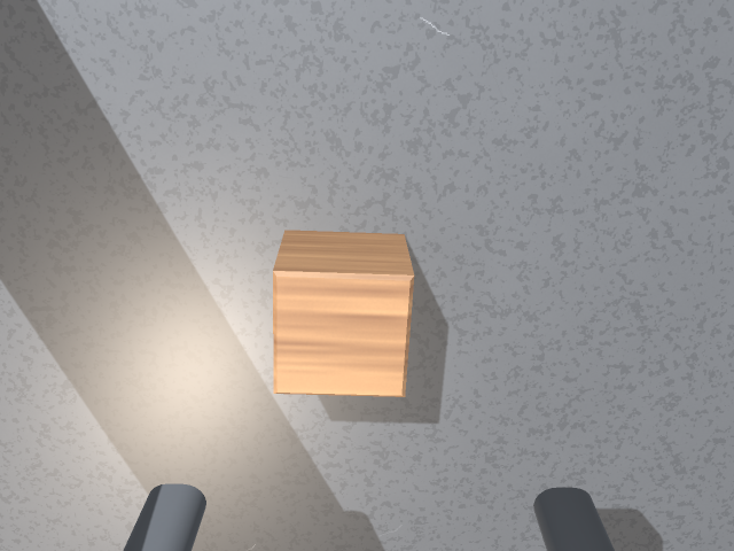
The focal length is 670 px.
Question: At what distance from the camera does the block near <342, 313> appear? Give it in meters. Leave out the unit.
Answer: 0.204

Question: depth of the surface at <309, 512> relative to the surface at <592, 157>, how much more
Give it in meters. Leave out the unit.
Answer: 0.054

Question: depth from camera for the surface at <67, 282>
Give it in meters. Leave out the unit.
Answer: 0.243

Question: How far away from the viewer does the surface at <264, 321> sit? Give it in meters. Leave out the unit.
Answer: 0.251

